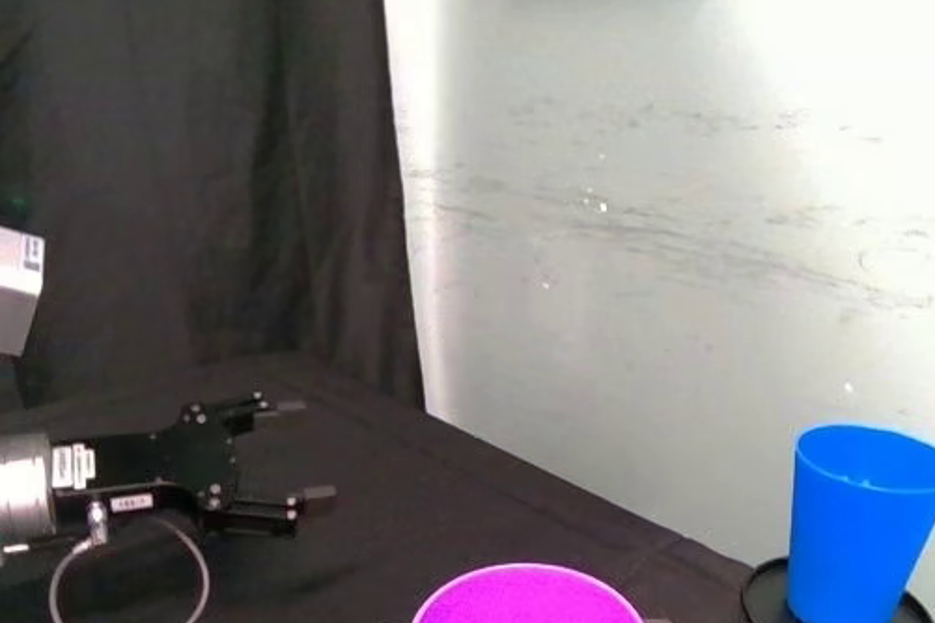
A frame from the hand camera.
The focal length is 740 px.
Query: What would the blue cup at pixel (853, 515) measure tip to tip (mm)?
Result: 95
